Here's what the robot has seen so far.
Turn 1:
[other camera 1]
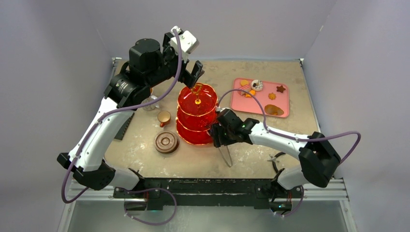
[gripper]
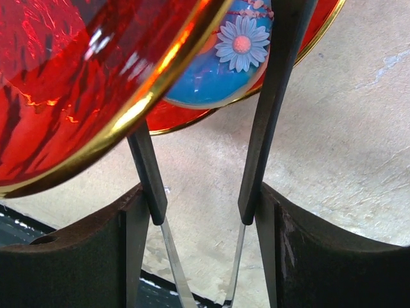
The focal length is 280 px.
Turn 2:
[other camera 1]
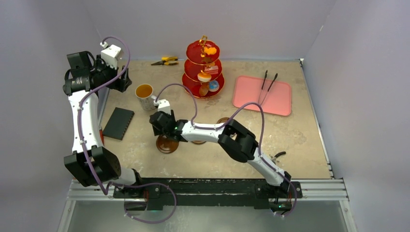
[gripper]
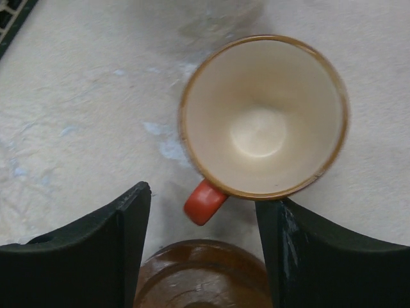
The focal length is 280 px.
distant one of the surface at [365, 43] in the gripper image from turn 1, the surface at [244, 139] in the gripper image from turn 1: The surface at [244, 139] in the gripper image from turn 1
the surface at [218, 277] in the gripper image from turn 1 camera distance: 0.243 m
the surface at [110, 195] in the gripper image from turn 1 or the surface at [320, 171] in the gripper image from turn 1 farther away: The surface at [110, 195] in the gripper image from turn 1
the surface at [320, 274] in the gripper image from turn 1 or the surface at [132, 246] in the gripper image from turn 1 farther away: The surface at [132, 246] in the gripper image from turn 1
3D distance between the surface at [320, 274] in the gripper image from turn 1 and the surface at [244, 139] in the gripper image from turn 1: 0.128 m
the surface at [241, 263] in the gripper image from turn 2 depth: 0.154 m
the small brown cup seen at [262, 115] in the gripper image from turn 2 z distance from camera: 0.108 m
